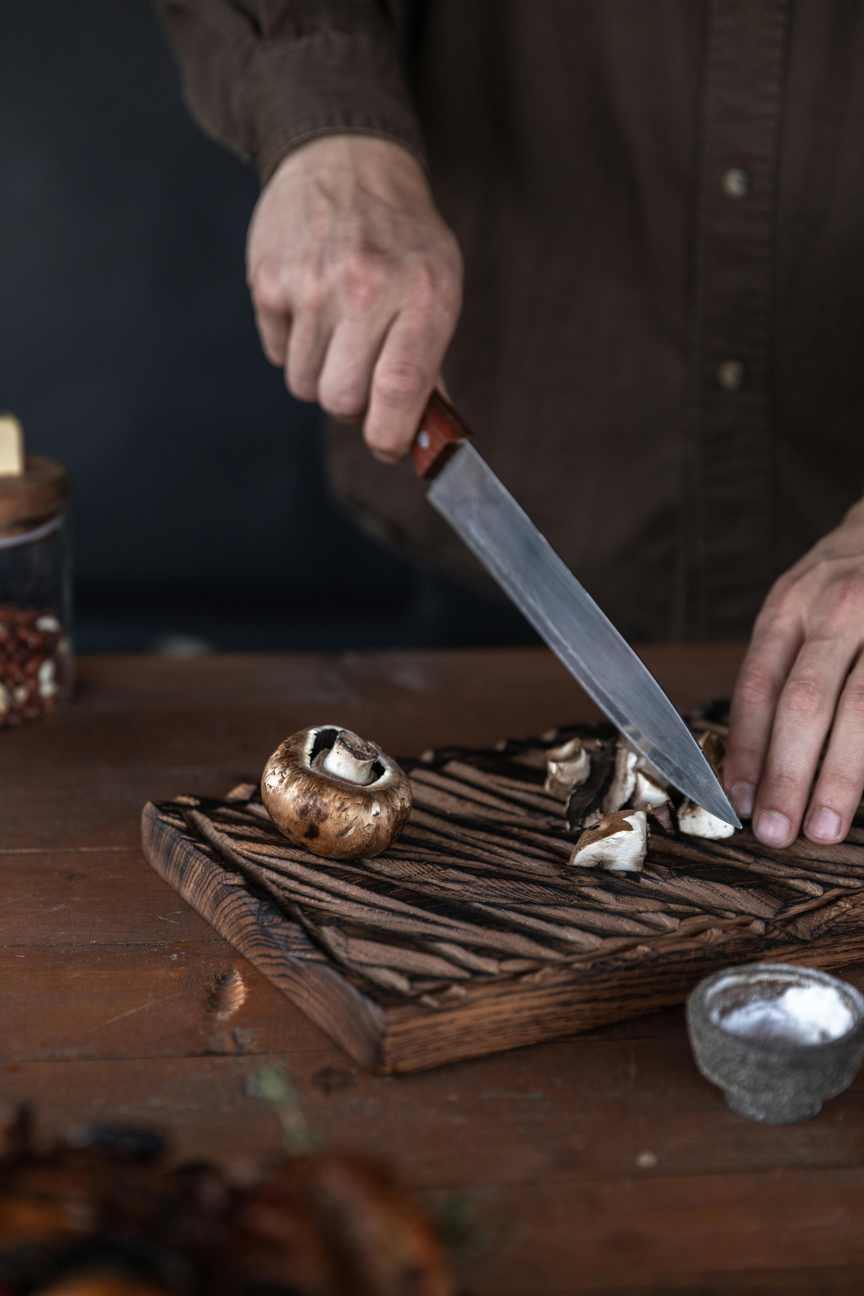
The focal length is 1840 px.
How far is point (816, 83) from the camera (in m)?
0.889
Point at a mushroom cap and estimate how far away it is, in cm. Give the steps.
Pixel: (333, 797)
Endpoints: (266, 765), (400, 830)
Apparent span = √((400 - 266)² + (830 - 765)²) = 149 px
Actual span ≈ 5.0 cm
Distance from the camera = focal length · actual span / apparent span = 1840 · 5.0 / 149 = 61.7 cm
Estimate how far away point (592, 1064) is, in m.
0.563
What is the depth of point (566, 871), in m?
0.626
